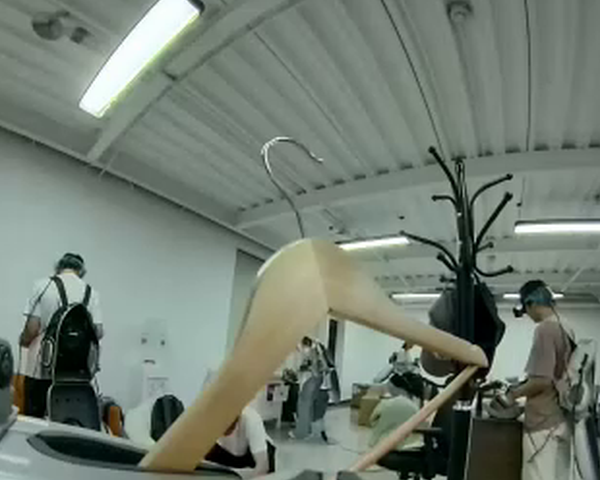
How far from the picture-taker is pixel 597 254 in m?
3.15

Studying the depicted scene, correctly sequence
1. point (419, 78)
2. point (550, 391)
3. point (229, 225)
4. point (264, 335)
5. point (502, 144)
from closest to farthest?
1. point (264, 335)
2. point (550, 391)
3. point (419, 78)
4. point (502, 144)
5. point (229, 225)

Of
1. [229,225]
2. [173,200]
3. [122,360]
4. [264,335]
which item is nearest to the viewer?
[264,335]

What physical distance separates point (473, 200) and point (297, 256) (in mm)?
907

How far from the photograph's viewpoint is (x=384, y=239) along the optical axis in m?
3.60

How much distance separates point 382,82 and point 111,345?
10.924 ft

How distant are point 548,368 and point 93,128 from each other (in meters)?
4.07

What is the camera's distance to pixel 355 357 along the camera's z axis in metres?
4.66

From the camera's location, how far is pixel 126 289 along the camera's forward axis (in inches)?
114.80

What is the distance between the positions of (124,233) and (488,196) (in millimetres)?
3937

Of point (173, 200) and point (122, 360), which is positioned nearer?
point (122, 360)

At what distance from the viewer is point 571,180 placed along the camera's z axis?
2.33 metres

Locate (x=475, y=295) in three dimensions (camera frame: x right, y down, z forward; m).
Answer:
(0.501, 0.137, 0.745)

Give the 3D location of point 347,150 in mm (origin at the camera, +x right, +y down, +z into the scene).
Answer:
(423, -841, 2757)

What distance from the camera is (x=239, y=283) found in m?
4.22

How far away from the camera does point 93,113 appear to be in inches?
73.88

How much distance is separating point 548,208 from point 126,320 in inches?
191.67

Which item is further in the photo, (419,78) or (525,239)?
(525,239)

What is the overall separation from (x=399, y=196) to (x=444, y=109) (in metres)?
1.29

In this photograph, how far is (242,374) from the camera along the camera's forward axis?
0.13m

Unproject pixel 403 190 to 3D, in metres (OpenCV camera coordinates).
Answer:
(0.990, -0.509, 2.822)

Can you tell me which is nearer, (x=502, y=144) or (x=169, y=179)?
(x=502, y=144)

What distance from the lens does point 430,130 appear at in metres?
2.37
